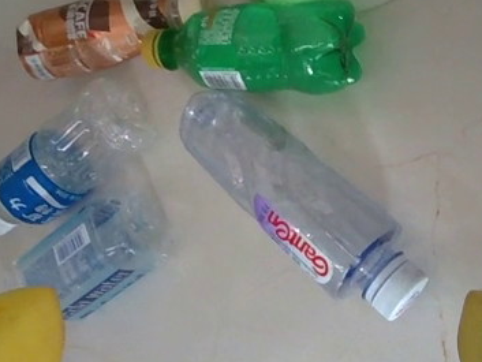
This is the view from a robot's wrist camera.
> Would the orange-brown bottle at pixel column 85, row 36 have to shift right in the image to move horizontally toward the green bottle at pixel column 258, row 48?
yes
> Which way does the blue-labelled bottle at pixel column 55, row 168 slide in the picture if it's pulled toward the green bottle at pixel column 258, row 48, left or right?
right
> If the image is covered over from the bottom upward, is the blue-labelled bottle at pixel column 55, row 168 hidden before the orange-brown bottle at pixel column 85, row 36?
yes
> Is nudging the blue-labelled bottle at pixel column 55, row 168 to the right in the camera frame the way to close the gap between it and the gripper?
yes
